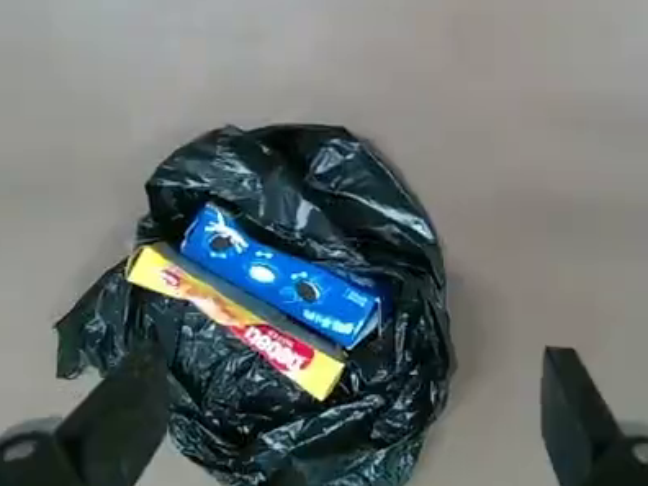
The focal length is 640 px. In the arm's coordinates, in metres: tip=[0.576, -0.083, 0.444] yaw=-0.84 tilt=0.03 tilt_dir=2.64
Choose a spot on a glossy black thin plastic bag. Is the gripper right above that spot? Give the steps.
Glossy black thin plastic bag: at (311, 192)
Spot straight below the gripper: (404, 141)
Gap right in the picture ≈ -0.075 m
Gap up in the picture ≈ -0.033 m
Picture right, in the arm's axes = (cos(yaw), sin(yaw)) = (cos(-0.84), sin(-0.84)) = (0.667, -0.745)
Picture up, in the arm's axes = (-sin(yaw), cos(yaw)) = (0.745, 0.667)
Move = gap right · picture right + gap up · picture up = -0.075 · (0.667, -0.745) + (-0.033) · (0.745, 0.667) = (-0.075, 0.034) m
Goal = tip + move = (0.576, -0.083) + (-0.075, 0.034) = (0.501, -0.049) m
Length of the move = √((-0.075)² + 0.034²) = 0.082 m
Lined up (within 0.02 m)? 0.082 ≥ 0.02, so no
